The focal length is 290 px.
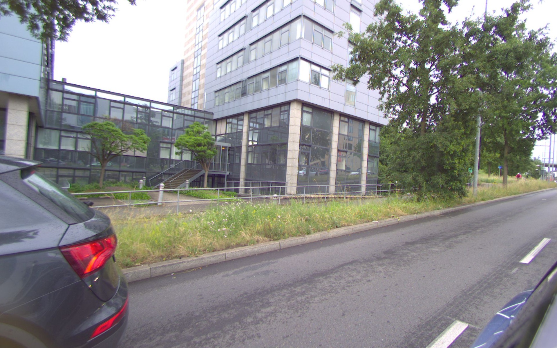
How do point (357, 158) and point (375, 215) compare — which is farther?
point (357, 158)

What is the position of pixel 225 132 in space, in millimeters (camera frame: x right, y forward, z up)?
(-5776, 33759, 4307)

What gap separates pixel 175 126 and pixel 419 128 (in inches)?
1259

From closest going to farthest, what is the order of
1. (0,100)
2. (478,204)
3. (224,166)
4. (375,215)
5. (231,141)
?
(375,215)
(478,204)
(0,100)
(231,141)
(224,166)

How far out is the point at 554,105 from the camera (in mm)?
20426

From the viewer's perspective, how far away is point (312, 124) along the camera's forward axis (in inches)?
1002

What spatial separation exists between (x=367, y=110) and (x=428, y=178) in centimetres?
1733

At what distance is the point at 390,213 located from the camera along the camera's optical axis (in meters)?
9.03

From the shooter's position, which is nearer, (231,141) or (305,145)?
(305,145)

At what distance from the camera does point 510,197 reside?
17324mm

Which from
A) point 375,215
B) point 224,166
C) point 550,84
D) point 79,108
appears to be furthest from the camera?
point 224,166

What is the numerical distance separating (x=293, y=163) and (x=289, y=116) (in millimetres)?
3949

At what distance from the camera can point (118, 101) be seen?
28823 mm

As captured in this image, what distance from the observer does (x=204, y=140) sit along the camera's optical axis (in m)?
25.5

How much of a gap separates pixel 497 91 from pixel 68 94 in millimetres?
33131

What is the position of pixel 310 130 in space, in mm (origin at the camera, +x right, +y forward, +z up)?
(3138, 25335, 3449)

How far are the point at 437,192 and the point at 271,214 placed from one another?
31.8 ft

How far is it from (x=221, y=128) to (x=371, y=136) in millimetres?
17090

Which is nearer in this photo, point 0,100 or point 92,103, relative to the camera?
point 0,100

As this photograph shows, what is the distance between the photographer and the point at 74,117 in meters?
26.8

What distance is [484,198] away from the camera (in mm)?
14807

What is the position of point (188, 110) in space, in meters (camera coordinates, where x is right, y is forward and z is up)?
(-10.03, 33.53, 6.80)

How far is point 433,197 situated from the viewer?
1147 centimetres
